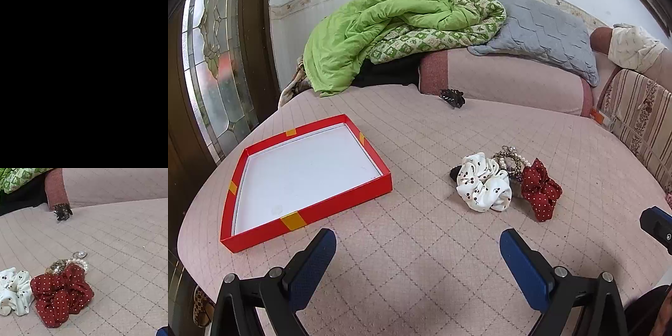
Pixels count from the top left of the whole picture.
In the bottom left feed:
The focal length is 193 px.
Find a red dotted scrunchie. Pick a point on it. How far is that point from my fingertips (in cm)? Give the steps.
Where the fingertips would meet: at (77, 324), depth ≈ 12.9 cm
Red dotted scrunchie: at (60, 295), depth ≈ 26.5 cm
Forward = object depth - fingertip depth = 26.5 - 12.9 = 13.6 cm
Right of the fingertips ≈ -2.3 cm
Down from the fingertips ≈ -0.3 cm
Straight-line distance = √(forward² + right² + down²) = √(13.6² + (-2.3)² + (-0.3)²) = 13.8 cm
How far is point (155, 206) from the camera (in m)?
0.532
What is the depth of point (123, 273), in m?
0.326
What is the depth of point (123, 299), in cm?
27.6
